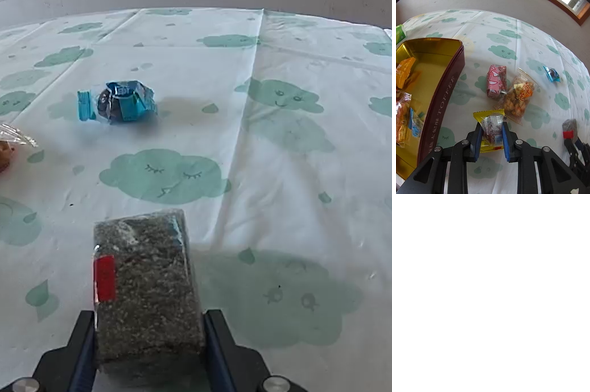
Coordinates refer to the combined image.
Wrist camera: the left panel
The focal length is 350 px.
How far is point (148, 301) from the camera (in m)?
0.11
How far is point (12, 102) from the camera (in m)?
0.29
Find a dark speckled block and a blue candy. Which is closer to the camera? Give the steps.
Dark speckled block: pixel (145, 296), depth ~ 11.0 cm
Blue candy: pixel (120, 103), depth ~ 21.8 cm
Compare the depths: 11.0 < 21.8
Closer to the camera: dark speckled block
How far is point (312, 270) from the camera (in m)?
0.14
